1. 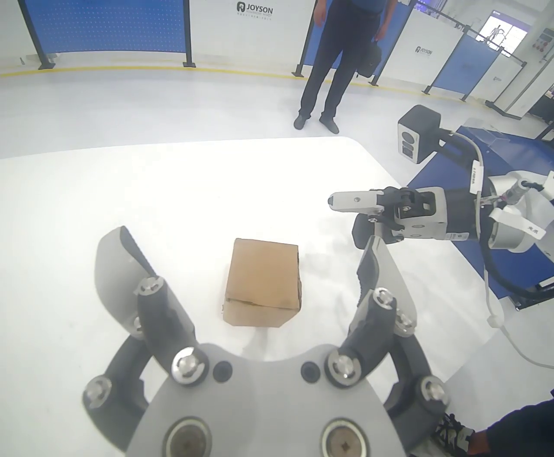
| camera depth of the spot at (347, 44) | 5 feet |
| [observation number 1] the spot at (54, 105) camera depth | 5 feet |
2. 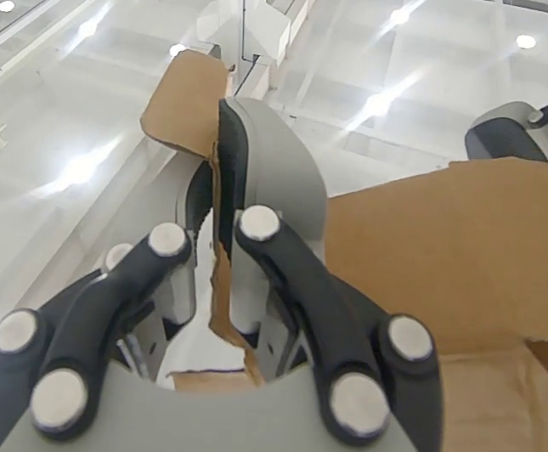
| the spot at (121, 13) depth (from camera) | 17 feet |
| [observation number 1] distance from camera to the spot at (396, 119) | 9 feet |
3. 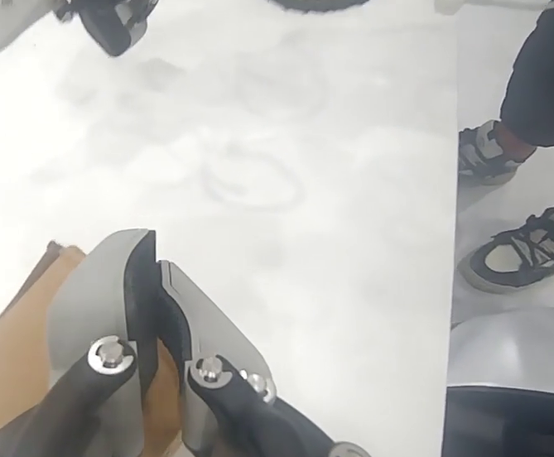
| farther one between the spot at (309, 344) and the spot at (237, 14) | the spot at (237, 14) |
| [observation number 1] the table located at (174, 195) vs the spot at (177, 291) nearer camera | the spot at (177, 291) |
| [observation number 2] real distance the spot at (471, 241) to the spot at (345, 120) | 18 feet |
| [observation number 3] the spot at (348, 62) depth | 1 foot |
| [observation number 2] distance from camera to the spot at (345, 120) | 17 feet |
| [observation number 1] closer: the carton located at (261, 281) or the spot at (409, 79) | the carton located at (261, 281) |
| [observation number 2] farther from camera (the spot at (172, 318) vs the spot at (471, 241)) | the spot at (471, 241) |
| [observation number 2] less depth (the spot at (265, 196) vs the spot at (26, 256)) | the spot at (265, 196) |
